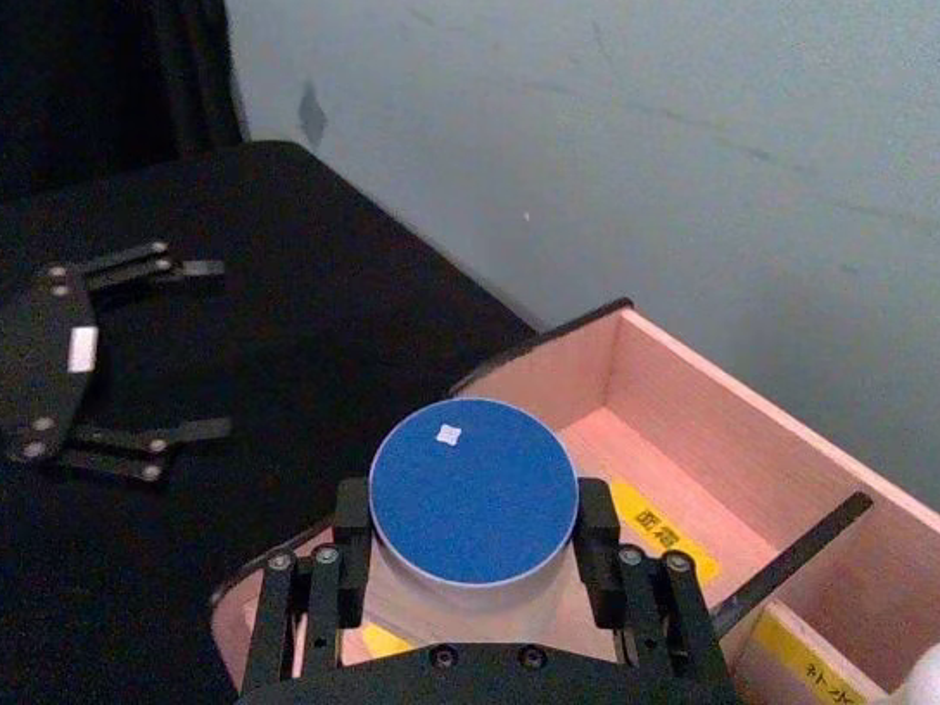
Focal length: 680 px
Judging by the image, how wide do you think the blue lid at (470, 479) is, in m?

0.046 m

